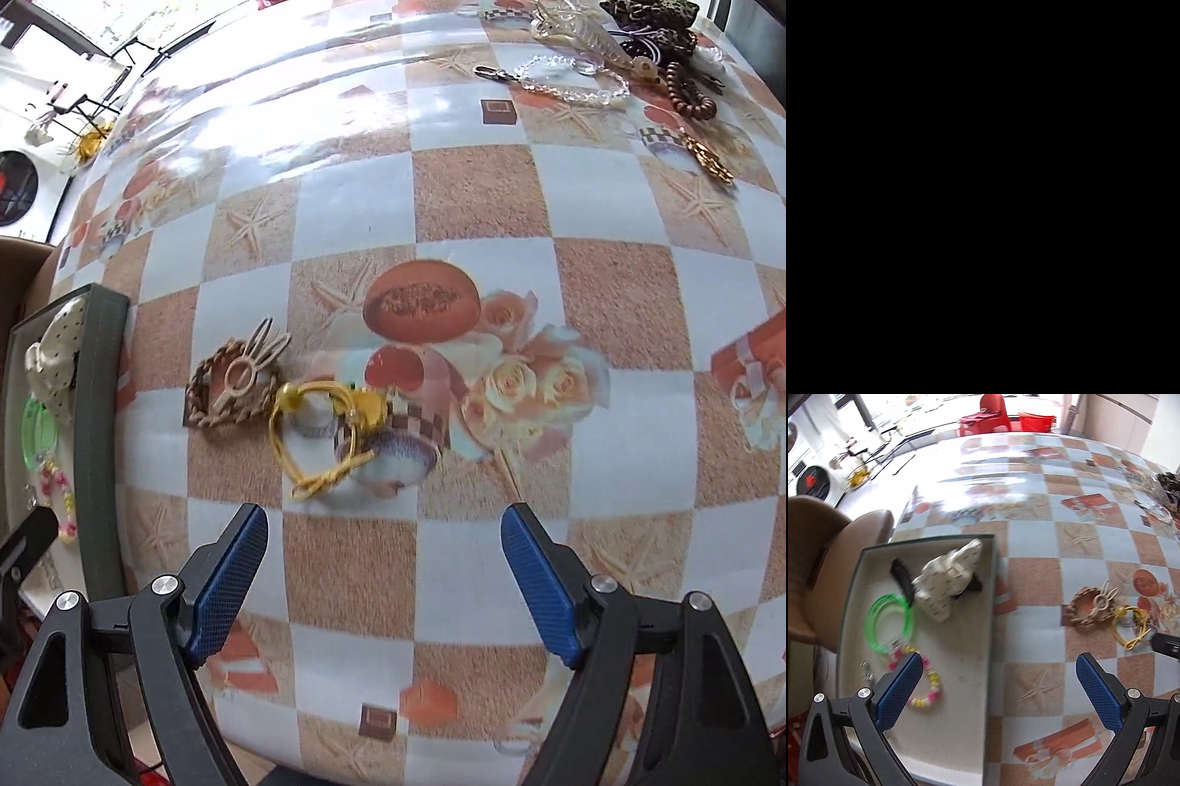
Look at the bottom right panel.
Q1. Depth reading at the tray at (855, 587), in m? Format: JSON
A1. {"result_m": 0.235}

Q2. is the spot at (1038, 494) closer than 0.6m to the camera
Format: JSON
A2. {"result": true}

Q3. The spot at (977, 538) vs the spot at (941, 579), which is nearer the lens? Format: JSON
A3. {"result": "spot at (941, 579)"}

